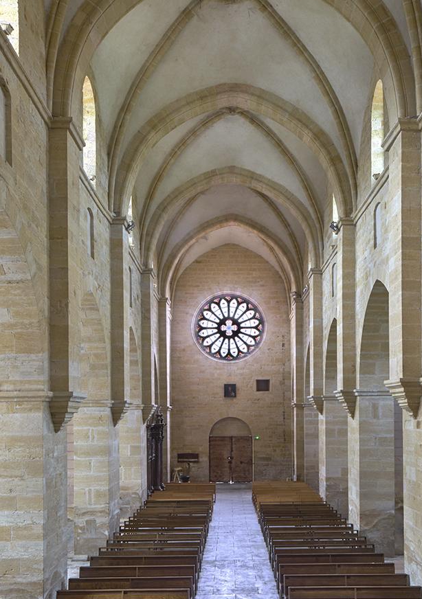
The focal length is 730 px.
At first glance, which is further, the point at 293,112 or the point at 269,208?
the point at 269,208

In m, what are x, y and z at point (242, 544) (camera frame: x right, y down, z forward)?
(0.77, 6.07, 17.60)

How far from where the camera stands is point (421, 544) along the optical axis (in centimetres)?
1085

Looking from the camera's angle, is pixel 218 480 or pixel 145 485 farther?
pixel 218 480

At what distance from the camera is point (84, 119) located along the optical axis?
1523 centimetres

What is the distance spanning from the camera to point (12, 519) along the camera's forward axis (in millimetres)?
10718

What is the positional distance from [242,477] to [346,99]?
64.5 ft

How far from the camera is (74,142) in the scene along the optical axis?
1228 centimetres

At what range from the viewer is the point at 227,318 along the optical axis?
32.2 m

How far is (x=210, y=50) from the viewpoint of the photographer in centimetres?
1671

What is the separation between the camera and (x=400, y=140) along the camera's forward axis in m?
11.6

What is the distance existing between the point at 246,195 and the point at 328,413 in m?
9.26

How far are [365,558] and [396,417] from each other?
719 cm

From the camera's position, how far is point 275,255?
98.3 ft

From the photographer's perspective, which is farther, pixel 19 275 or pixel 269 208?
pixel 269 208

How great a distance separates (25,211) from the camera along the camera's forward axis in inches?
404

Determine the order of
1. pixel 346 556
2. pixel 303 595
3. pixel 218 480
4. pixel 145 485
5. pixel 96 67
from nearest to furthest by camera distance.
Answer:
pixel 303 595 < pixel 346 556 < pixel 96 67 < pixel 145 485 < pixel 218 480

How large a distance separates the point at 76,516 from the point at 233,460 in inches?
641

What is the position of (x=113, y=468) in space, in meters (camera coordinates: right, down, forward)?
(-2.23, 3.90, 16.58)

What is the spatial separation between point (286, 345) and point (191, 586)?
2073 centimetres

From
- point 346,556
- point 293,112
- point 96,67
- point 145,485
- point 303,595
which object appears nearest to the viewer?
point 303,595

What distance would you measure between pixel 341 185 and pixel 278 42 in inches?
141

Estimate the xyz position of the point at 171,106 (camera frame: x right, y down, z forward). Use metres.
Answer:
(-0.93, -4.59, 17.83)
